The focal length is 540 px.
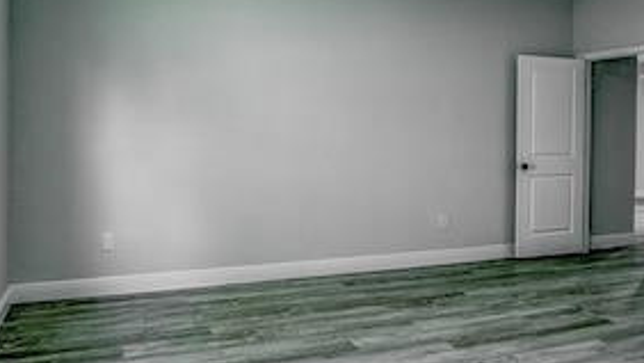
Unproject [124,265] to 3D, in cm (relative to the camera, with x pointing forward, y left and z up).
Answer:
(397, 148, -61)

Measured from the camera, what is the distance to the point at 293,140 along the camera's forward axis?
174 inches

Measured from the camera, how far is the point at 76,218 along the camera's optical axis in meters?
3.82

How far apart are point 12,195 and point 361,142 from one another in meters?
2.73

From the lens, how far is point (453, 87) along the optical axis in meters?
5.05

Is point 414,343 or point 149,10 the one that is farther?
point 149,10

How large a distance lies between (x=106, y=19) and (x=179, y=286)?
2062 mm

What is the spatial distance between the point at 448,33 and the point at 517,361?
3.10 meters

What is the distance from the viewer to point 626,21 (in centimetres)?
504

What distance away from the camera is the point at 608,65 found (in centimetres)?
576

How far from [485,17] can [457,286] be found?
2580 millimetres

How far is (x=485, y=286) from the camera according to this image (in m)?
4.35

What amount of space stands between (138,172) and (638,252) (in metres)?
4.88

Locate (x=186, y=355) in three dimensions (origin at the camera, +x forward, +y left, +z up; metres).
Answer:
(2.95, 0.75, -0.92)

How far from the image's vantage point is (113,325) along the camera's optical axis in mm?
3336

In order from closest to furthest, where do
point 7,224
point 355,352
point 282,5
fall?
1. point 355,352
2. point 7,224
3. point 282,5

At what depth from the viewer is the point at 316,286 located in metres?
4.27

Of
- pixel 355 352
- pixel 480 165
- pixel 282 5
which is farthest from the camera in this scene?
pixel 480 165

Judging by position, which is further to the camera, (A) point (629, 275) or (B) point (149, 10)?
(A) point (629, 275)

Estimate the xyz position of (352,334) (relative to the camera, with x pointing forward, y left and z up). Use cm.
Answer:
(329, -17, -90)

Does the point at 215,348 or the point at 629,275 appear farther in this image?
the point at 629,275

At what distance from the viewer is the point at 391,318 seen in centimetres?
359

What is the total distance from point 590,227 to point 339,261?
9.39 feet
